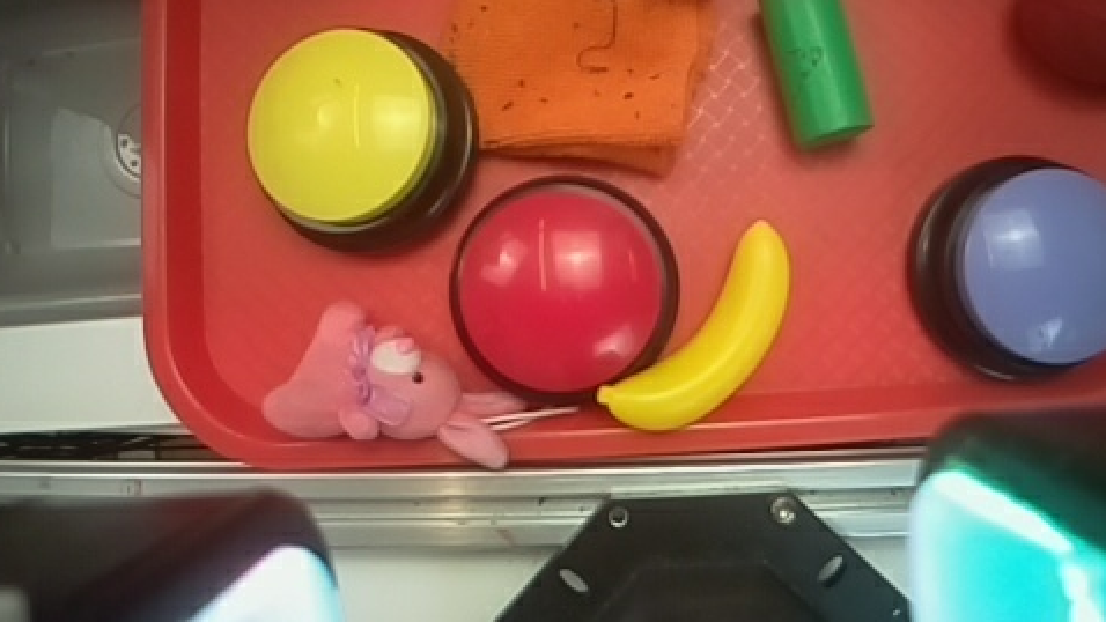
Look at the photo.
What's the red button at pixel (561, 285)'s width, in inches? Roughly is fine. 3 in
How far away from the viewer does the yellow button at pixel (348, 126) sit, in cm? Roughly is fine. 27 cm
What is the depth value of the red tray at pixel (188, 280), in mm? 301 mm
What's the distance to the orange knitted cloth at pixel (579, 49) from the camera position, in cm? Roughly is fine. 29 cm
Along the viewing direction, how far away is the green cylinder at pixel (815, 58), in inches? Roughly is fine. 11 in
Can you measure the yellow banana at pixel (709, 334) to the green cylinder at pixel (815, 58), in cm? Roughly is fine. 11 cm
